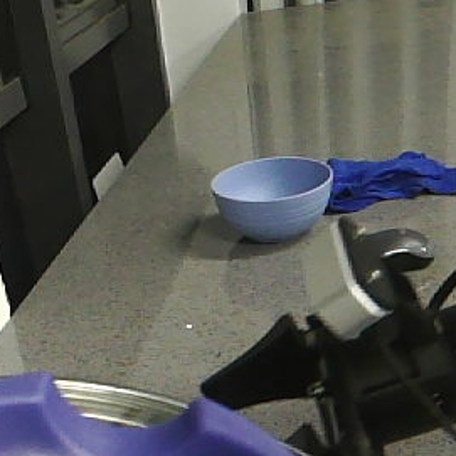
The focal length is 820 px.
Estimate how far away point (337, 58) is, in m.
1.790
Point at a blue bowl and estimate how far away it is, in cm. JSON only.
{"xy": [270, 212], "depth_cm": 95.2}
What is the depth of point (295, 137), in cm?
135.2
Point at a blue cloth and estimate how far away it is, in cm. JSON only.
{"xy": [411, 174], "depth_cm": 105.4}
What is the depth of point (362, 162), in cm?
113.5
